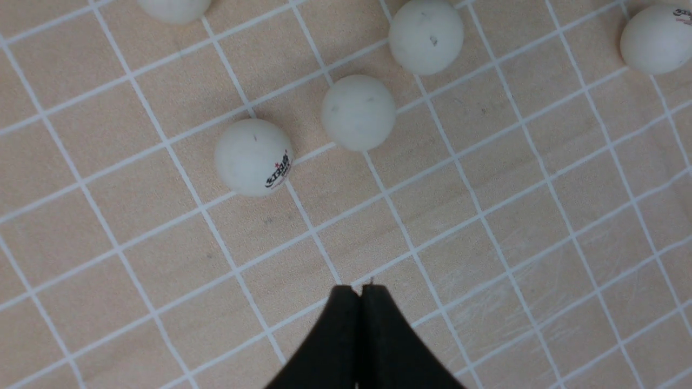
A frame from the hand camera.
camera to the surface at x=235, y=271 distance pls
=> 271 mm.
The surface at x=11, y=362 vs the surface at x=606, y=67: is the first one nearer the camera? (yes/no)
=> Yes
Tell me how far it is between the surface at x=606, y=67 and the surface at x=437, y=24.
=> My estimate is 132 mm.
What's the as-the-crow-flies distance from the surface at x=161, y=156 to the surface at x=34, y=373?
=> Somewhere around 130 mm.
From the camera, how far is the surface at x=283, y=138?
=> About 245 mm.
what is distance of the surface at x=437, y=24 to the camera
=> Its depth is about 248 mm.
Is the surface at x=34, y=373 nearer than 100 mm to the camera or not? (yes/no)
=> No
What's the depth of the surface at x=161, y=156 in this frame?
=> Estimated at 263 mm.
